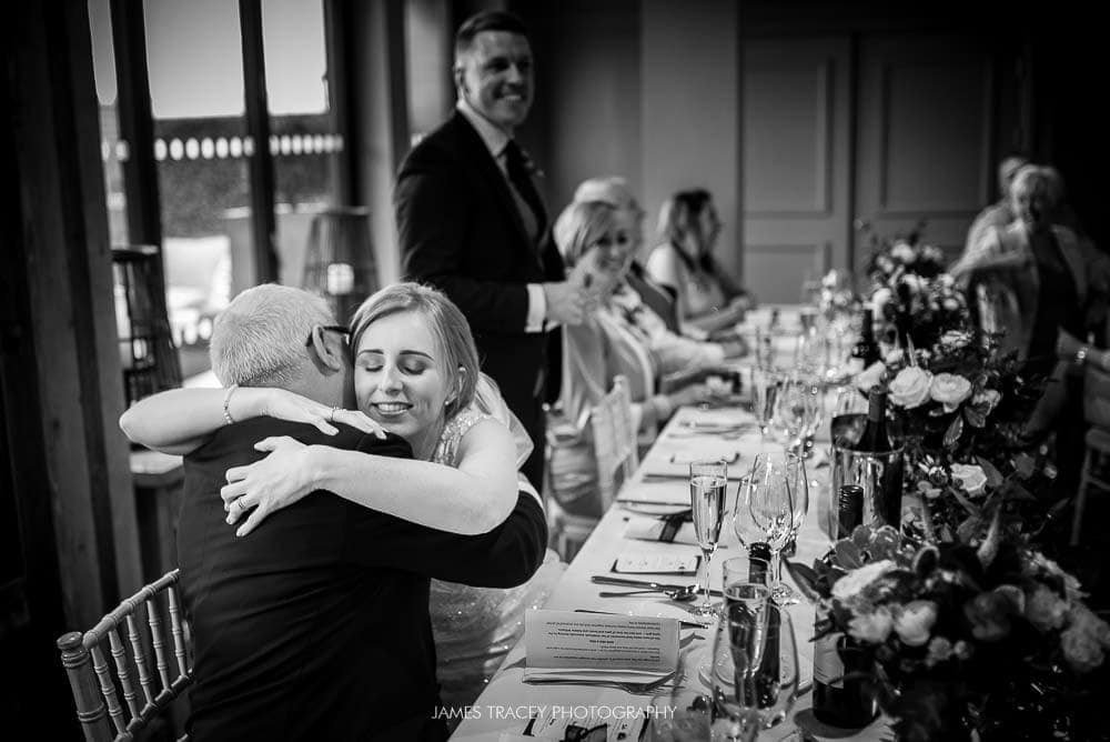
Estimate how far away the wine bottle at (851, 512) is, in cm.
177.1
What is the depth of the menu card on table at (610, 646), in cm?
145.3
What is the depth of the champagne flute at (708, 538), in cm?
167.7
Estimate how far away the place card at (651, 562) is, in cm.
193.1
